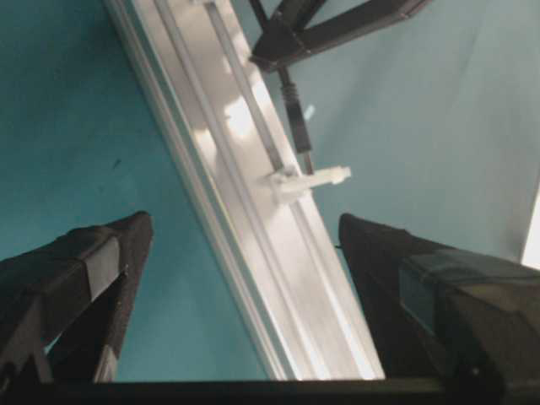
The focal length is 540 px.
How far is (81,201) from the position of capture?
26.1 centimetres

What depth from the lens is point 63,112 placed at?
0.866 ft

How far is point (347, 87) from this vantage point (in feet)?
1.258

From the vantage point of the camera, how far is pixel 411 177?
1.327 feet

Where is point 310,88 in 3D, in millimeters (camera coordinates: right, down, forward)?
(34, -75, 363)

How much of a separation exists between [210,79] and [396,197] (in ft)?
0.572

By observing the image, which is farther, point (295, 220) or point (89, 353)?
point (295, 220)

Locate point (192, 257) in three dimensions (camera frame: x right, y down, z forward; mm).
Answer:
(-36, 32, 292)

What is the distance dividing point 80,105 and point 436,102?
0.955ft

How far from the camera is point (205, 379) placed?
0.282 meters

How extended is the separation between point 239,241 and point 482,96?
1.017ft

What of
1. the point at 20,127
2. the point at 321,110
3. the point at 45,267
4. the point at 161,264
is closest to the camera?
the point at 45,267

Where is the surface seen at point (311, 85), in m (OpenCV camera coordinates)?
(0.035, -0.077, 0.364)

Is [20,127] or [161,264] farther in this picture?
[161,264]

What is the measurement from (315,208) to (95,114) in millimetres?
133

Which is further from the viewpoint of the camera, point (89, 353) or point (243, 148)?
point (243, 148)

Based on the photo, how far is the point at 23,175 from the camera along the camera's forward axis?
0.247 meters

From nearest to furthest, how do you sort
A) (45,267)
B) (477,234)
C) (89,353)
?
(45,267)
(89,353)
(477,234)

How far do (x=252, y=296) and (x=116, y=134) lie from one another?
112 mm

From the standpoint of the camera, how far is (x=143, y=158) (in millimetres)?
284

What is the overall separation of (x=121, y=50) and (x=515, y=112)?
0.382m

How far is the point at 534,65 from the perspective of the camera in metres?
0.541

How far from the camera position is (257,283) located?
0.283 m
